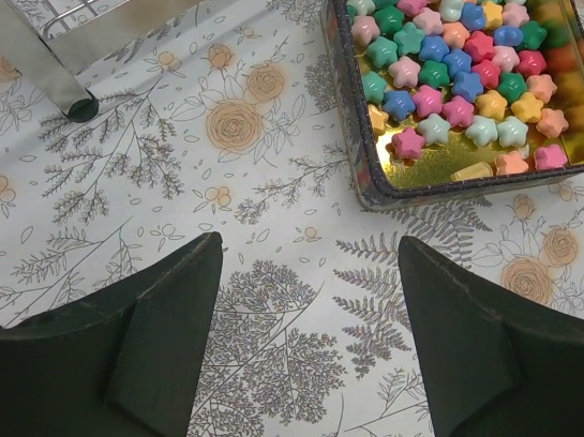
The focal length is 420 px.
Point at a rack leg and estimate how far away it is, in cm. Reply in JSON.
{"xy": [5, 29], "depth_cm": 19.7}
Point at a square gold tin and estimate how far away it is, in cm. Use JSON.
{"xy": [387, 183], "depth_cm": 24.7}
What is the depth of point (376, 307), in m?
0.281
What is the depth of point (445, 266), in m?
0.110
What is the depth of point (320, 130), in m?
0.305
